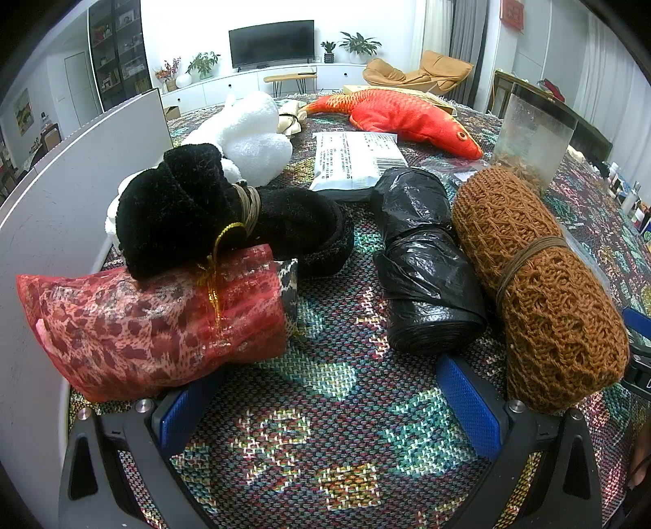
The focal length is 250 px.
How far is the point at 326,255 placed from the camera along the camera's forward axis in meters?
0.116

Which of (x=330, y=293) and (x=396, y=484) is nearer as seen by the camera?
(x=396, y=484)

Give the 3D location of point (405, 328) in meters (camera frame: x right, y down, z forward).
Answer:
(0.029, 0.019, 0.093)

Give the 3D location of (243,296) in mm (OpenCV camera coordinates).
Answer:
(-30, 6, 85)

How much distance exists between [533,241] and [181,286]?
0.131 metres

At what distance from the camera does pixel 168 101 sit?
180.4 centimetres

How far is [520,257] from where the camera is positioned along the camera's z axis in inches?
2.97

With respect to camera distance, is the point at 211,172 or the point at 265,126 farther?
the point at 265,126

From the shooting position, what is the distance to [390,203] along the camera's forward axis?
12.8 centimetres

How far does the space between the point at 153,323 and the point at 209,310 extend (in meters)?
0.021

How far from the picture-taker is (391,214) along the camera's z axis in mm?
123

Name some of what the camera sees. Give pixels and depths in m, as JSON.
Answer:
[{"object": "woven tabletop", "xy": [326, 440], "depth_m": 0.091}]

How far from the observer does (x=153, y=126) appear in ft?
0.682

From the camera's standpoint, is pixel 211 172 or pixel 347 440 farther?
pixel 347 440

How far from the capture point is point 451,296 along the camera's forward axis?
9.1 cm

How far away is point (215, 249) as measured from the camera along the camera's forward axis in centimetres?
8.1

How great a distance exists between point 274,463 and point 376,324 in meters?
0.083

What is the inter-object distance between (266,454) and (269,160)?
181mm
